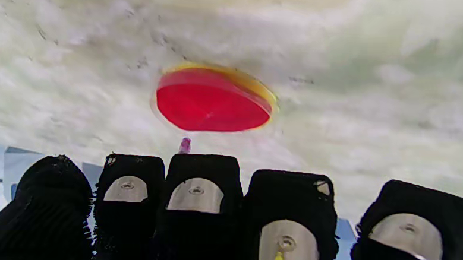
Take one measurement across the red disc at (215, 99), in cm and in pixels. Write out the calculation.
Physical span ≈ 7.5 cm
Edges: (156, 98), (265, 101)
Span in pixels = √((265 − 156)² + (101 − 98)²) = 109 px
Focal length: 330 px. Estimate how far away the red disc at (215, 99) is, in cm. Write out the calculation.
Depth = focal length × physical span ÷ span in pixels = 330 × 7.5 ÷ 109 = 22.7 cm
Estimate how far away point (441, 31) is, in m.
0.131
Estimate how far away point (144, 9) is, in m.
0.161
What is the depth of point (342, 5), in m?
0.132
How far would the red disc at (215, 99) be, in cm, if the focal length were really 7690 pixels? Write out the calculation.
Depth = focal length × physical span ÷ span in pixels = 7690 × 7.5 ÷ 109 = 529.1 cm
